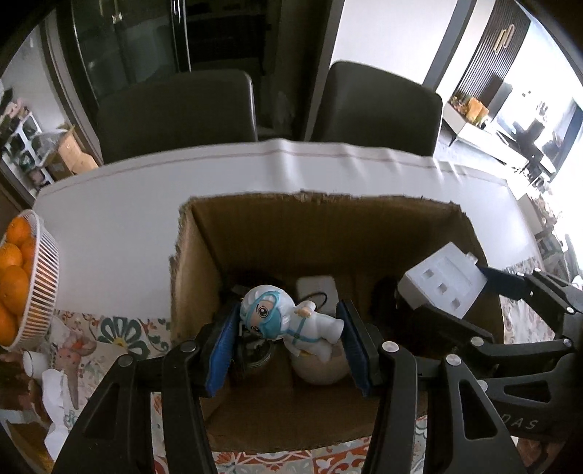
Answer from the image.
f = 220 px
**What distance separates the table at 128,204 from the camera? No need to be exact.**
Approximately 30 centimetres

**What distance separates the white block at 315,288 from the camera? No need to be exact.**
Approximately 24 centimetres

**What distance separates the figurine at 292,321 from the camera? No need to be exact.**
Approximately 10 centimetres

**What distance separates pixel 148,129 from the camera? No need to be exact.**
Approximately 34 centimetres

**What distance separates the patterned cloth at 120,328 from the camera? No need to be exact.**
Approximately 22 centimetres

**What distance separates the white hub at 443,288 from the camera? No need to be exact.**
Approximately 12 centimetres

